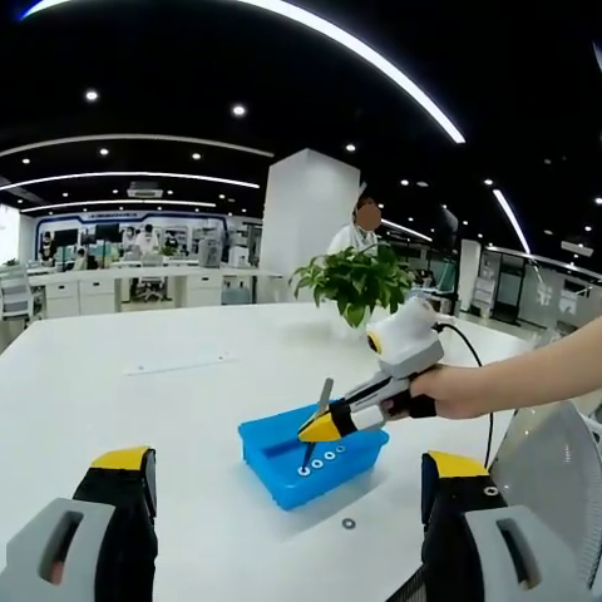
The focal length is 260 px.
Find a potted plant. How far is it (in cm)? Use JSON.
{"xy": [361, 281], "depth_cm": 73.1}
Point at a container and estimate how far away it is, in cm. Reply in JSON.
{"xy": [272, 448], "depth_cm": 34.2}
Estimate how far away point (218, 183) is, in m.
4.883
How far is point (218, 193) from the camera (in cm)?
509.4
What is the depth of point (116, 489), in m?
0.061
